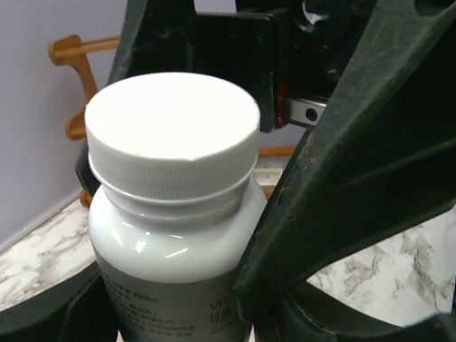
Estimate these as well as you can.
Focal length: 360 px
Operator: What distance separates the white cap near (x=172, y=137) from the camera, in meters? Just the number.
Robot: 0.07
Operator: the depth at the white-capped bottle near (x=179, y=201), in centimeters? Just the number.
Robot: 7
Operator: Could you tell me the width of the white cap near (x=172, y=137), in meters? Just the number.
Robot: 0.03
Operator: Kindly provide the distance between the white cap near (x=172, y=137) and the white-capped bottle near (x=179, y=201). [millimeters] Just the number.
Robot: 13
